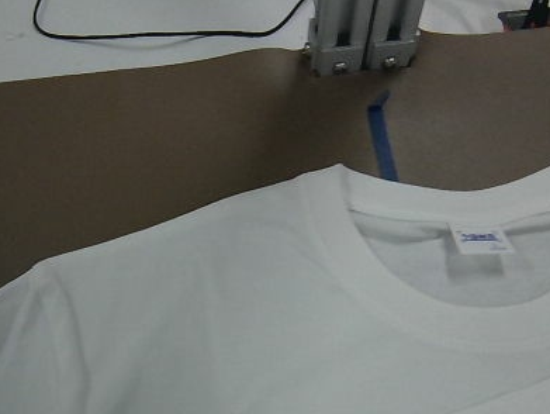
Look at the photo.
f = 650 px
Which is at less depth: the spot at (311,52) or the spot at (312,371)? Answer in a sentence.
The nearer one is the spot at (312,371).
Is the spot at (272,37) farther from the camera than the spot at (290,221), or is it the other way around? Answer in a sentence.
The more distant is the spot at (272,37).
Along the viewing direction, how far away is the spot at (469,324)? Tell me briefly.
Approximately 341 mm.
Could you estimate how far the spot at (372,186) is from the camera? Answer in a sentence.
It's about 390 mm away.
